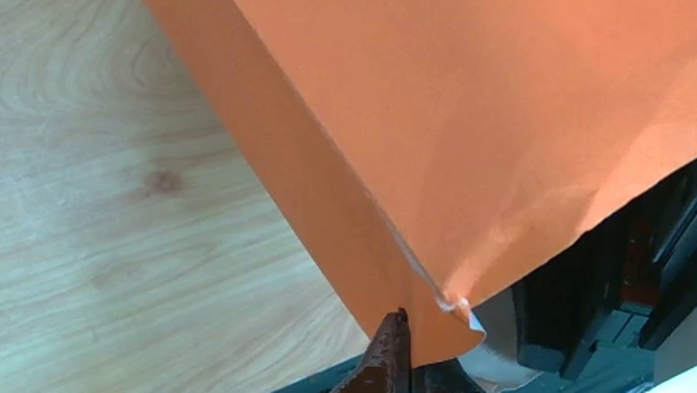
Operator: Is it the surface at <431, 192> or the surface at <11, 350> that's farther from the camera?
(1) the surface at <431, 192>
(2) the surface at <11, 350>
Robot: 2
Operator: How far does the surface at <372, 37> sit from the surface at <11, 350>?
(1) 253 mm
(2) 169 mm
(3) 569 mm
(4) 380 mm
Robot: 1
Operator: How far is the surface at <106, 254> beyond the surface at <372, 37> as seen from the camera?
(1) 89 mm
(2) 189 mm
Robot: 2
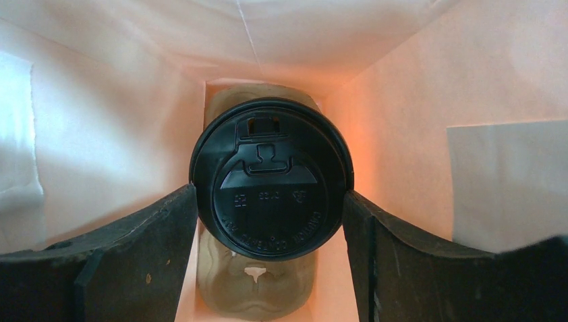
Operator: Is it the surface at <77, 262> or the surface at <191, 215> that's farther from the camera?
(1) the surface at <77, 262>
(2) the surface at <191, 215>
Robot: 2
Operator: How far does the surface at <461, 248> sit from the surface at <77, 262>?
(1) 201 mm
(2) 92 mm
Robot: 2
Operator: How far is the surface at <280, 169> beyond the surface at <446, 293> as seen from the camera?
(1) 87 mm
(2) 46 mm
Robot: 1
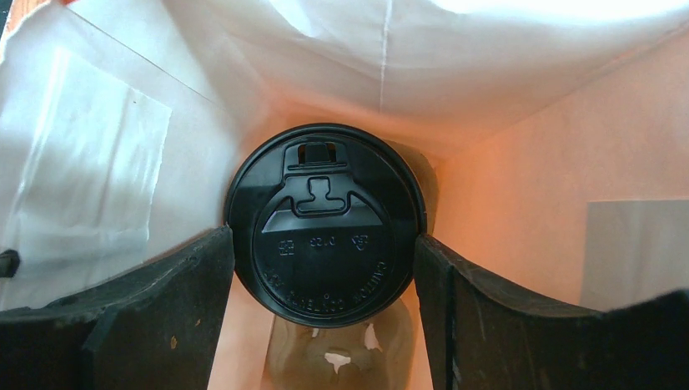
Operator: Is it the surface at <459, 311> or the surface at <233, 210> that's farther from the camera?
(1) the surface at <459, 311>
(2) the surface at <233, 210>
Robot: 2
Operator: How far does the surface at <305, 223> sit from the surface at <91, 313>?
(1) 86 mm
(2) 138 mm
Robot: 1
